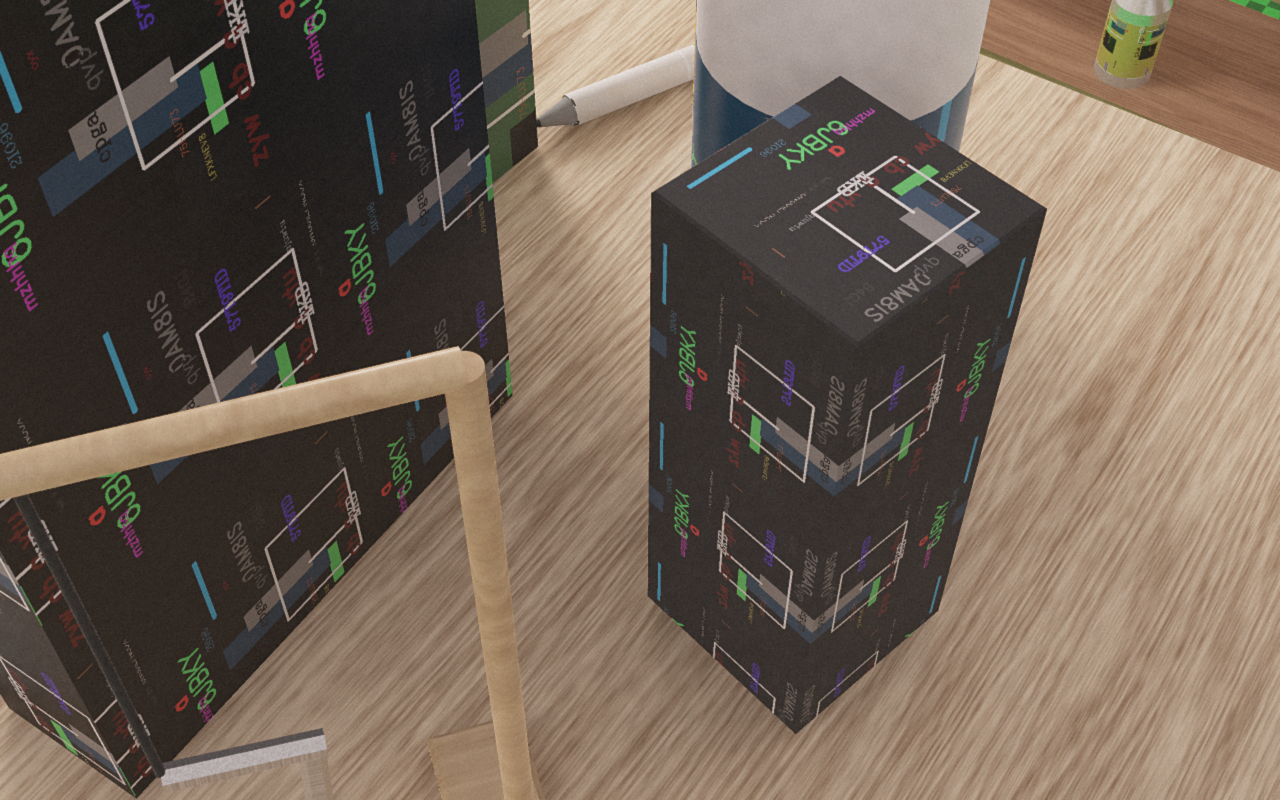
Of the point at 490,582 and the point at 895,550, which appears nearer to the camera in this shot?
the point at 490,582

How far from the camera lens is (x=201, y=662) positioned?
0.490 metres

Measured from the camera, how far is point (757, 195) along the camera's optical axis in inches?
15.56

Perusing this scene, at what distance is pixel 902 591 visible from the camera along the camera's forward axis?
49.6cm

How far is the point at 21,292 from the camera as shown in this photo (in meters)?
0.355

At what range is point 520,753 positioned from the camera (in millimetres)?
345

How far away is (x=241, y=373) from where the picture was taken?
44.1 cm

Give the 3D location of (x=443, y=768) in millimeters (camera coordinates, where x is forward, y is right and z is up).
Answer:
(487, -61, -114)

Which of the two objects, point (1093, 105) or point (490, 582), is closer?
point (490, 582)

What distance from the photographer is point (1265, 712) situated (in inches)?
20.18

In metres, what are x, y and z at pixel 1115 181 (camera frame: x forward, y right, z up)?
(0.677, 0.205, 0.094)

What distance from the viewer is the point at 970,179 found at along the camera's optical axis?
399mm

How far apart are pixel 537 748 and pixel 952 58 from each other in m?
0.249

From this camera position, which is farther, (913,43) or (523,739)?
(913,43)

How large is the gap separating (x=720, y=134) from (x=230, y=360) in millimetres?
165

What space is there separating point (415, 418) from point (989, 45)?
1508mm
